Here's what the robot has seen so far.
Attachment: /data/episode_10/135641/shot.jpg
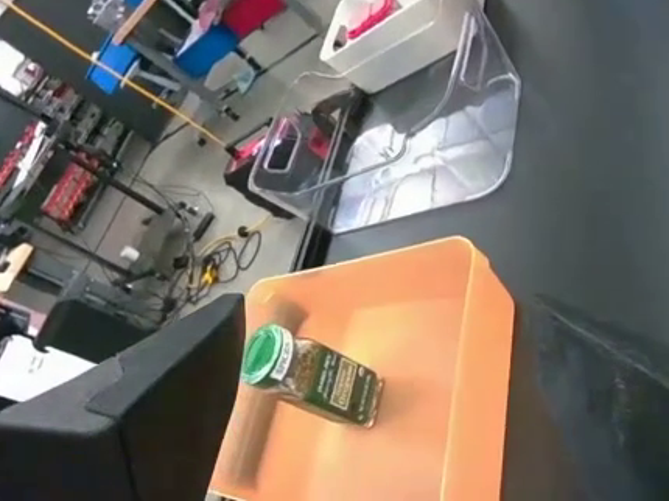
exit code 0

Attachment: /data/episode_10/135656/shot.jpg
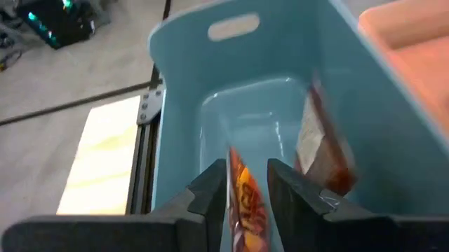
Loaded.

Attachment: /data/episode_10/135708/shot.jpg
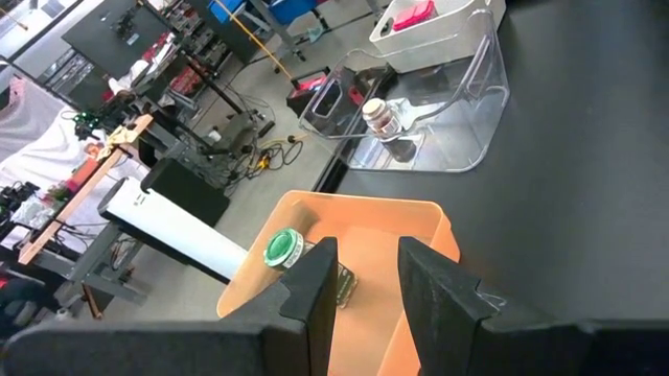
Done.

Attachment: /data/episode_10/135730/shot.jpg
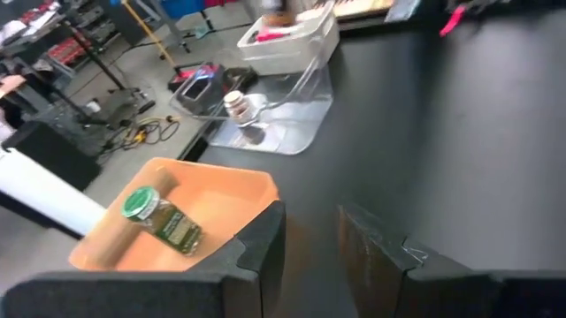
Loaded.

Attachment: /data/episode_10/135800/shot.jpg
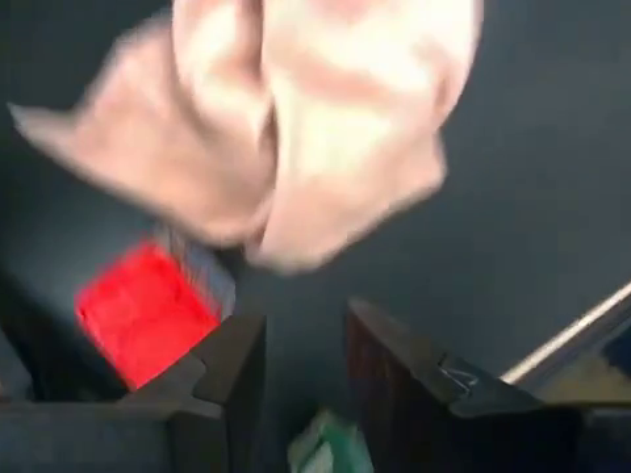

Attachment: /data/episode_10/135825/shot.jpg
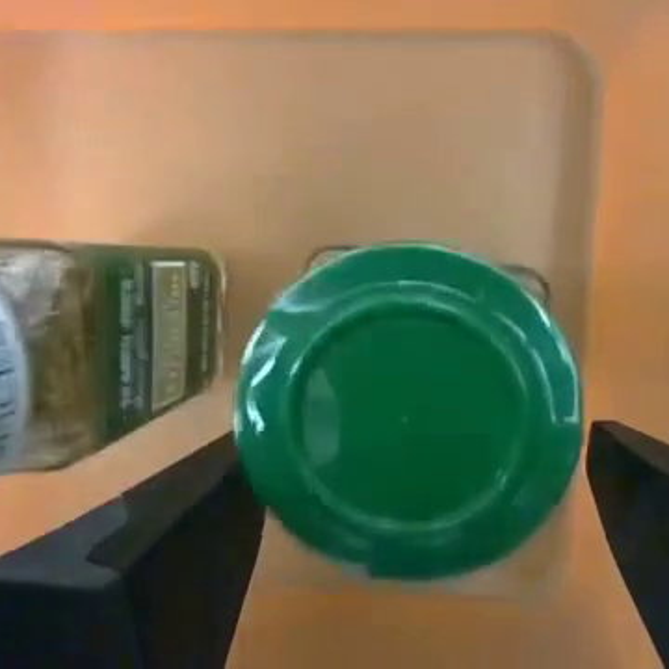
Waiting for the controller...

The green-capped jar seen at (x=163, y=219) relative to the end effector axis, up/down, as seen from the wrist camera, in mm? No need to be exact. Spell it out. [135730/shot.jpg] down: one hundred thirty-one millimetres
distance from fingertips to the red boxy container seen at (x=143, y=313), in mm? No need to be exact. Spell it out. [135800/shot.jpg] ninety-five millimetres
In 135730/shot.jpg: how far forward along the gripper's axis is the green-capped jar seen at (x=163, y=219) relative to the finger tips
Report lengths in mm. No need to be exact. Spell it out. two hundred eight millimetres
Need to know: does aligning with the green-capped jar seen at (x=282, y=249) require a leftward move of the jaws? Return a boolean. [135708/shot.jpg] true
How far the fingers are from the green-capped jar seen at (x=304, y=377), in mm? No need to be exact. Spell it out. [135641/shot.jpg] two hundred sixty-one millimetres
